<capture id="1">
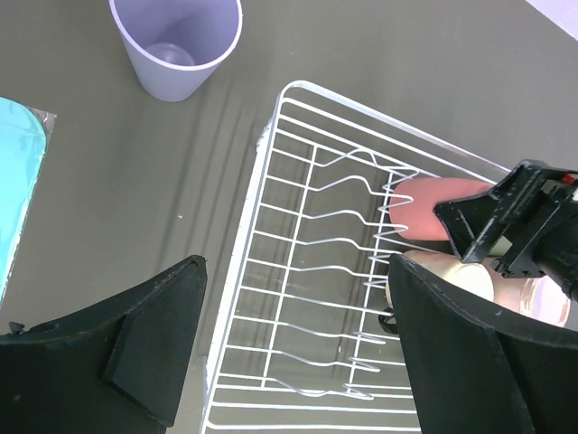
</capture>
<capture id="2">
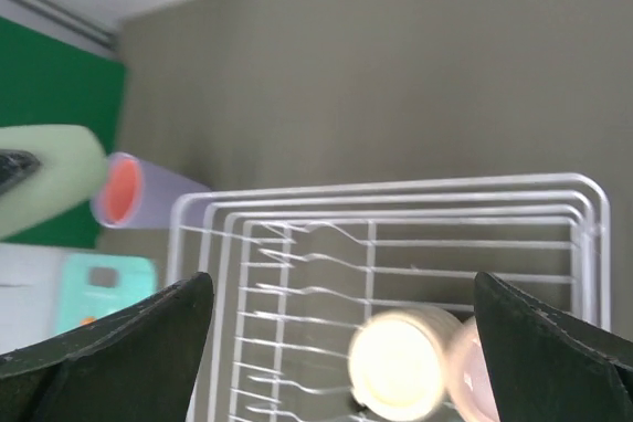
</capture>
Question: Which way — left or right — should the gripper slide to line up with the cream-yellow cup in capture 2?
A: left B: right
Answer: B: right

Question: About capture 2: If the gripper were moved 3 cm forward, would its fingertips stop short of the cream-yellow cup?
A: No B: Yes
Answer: B: Yes

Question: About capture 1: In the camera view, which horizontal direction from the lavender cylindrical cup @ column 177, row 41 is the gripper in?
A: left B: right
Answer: B: right

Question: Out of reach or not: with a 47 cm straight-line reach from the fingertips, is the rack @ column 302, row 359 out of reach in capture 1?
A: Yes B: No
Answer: B: No

